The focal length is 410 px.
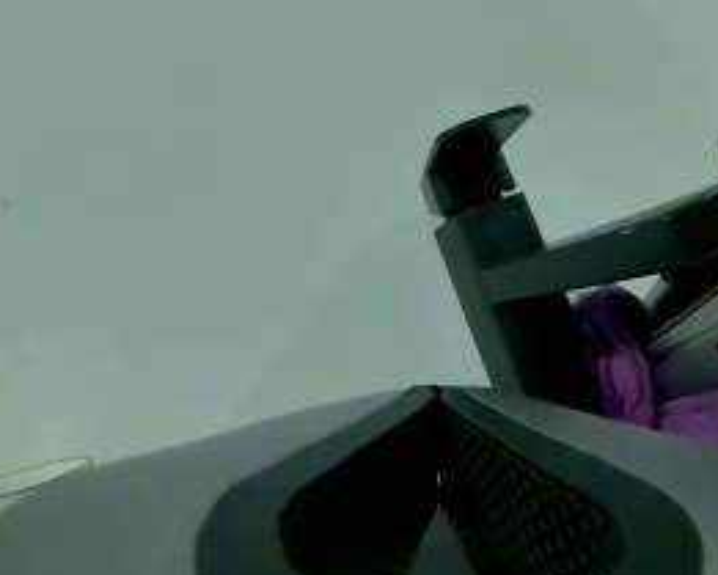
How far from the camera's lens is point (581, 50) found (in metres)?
0.29

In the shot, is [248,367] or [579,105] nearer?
[248,367]

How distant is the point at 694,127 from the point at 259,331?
412 millimetres

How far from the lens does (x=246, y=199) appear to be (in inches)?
9.65

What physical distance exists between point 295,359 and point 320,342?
17mm

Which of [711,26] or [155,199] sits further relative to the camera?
[711,26]

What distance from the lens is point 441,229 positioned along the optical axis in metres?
0.21

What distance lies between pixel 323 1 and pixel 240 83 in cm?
9.3

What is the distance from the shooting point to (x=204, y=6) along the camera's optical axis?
9.89 inches

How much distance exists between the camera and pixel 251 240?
0.24 metres

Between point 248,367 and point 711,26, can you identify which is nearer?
point 248,367

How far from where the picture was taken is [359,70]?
261mm

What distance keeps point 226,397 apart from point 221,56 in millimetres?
213

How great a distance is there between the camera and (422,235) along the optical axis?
10.07 inches

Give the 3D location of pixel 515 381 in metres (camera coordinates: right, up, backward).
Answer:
(0.069, -0.045, -0.182)

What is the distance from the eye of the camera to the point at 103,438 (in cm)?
22.4

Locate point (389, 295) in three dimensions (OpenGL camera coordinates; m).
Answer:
(0.018, -0.005, -0.251)
